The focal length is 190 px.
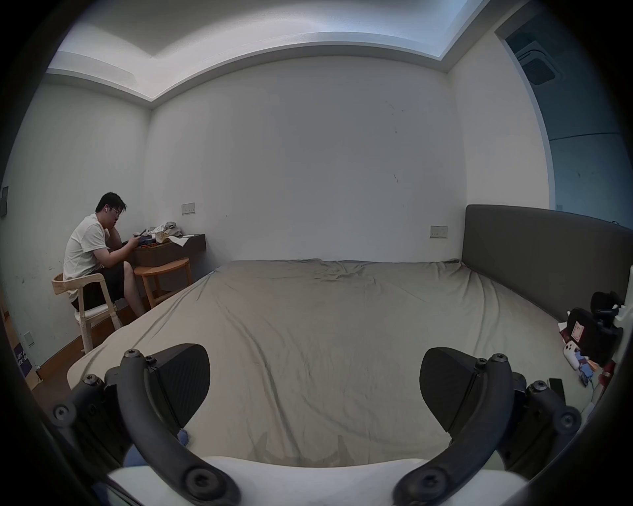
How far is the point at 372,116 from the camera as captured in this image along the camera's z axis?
3.792 feet

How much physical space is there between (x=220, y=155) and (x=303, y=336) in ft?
5.030

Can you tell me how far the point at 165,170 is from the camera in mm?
1377

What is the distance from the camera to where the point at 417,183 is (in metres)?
1.248

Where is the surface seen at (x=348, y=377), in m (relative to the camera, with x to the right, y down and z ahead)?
(0.081, 0.314, 0.408)

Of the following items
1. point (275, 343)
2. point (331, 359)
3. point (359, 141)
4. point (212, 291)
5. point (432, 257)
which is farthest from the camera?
point (432, 257)

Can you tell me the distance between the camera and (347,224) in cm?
137.1

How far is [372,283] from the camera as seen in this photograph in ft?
3.301

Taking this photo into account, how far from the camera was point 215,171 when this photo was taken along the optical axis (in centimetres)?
135.2

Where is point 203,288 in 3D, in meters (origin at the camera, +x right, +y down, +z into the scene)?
(-0.653, 0.196, 0.944)

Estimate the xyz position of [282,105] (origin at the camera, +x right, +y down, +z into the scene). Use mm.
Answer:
(-276, -1196, 1185)

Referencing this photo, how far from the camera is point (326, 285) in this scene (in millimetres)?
1004

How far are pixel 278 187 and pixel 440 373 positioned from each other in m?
1.446

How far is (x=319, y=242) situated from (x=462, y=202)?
1.262 m

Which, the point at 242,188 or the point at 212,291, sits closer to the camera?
the point at 212,291

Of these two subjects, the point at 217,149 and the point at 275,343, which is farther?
the point at 217,149

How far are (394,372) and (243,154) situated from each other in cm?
163.8

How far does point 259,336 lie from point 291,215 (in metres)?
0.996

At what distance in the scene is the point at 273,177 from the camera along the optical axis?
52.47 inches

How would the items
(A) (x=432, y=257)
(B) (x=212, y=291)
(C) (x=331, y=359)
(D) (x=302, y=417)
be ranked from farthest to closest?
(A) (x=432, y=257) > (B) (x=212, y=291) > (C) (x=331, y=359) > (D) (x=302, y=417)

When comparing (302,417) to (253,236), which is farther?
(253,236)

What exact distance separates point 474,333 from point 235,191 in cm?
171.9

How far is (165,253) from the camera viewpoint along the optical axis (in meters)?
1.031
